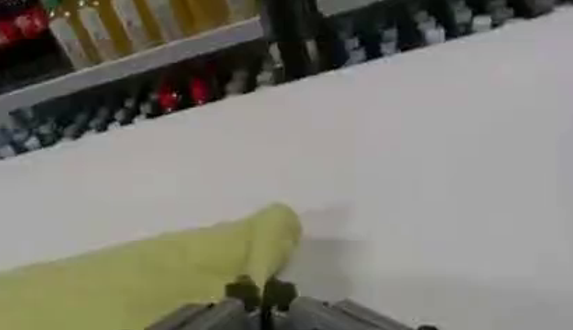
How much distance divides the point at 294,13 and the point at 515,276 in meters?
0.686

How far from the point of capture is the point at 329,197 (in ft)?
0.890

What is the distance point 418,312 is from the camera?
0.193 meters

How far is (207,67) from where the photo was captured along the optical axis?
3.555 feet

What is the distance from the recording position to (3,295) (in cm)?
27.6

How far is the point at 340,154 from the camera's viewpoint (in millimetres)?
306

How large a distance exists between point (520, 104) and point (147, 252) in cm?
24.5

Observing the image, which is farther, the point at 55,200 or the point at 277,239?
the point at 55,200

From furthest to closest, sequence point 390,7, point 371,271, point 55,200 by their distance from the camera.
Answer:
point 390,7 → point 55,200 → point 371,271

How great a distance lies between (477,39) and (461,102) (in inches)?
3.84

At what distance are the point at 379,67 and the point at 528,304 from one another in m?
0.251

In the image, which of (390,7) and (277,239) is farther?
(390,7)

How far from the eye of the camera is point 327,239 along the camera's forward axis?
24.2cm

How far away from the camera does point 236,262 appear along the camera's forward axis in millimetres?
245

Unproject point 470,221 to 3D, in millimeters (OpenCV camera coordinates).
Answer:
(87, 27, 227)

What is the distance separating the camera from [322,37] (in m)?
0.862

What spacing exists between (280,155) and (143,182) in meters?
0.109

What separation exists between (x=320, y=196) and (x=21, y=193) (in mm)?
281

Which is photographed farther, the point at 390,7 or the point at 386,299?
the point at 390,7

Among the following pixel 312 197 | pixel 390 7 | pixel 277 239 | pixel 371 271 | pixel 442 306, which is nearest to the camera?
pixel 442 306

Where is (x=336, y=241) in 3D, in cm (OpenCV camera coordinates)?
(2.5, 4.0, 24.1)

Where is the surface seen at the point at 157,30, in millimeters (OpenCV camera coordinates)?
(-260, -269, 926)

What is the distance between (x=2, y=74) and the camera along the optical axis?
989 millimetres
